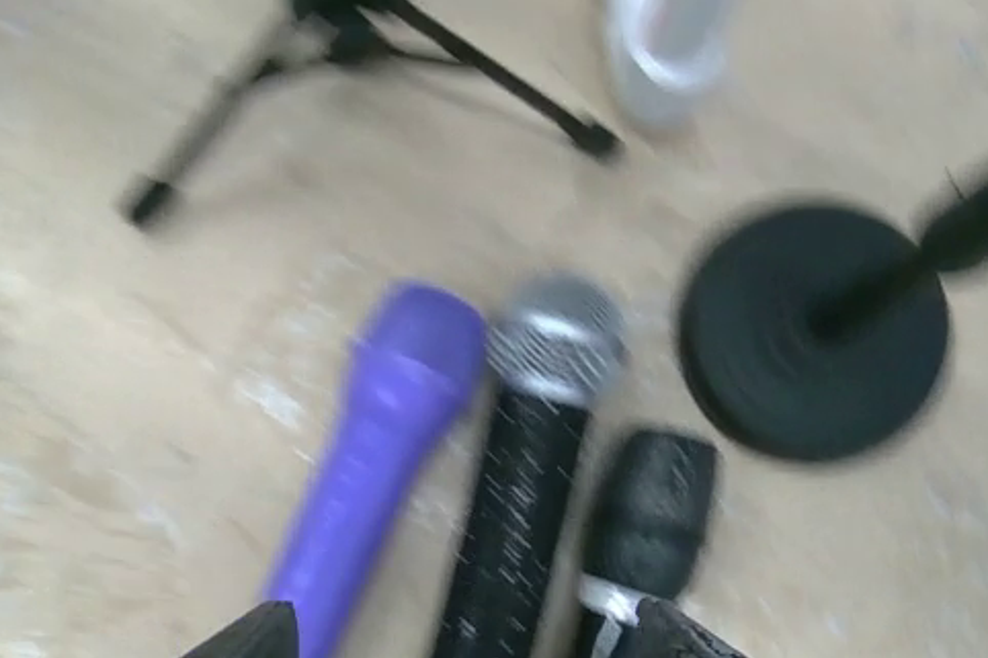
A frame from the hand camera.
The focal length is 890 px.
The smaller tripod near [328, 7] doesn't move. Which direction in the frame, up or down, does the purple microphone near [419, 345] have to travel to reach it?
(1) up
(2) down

(1)

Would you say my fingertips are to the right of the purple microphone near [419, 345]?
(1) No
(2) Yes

(2)

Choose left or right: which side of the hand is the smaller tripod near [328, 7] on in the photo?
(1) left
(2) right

(1)

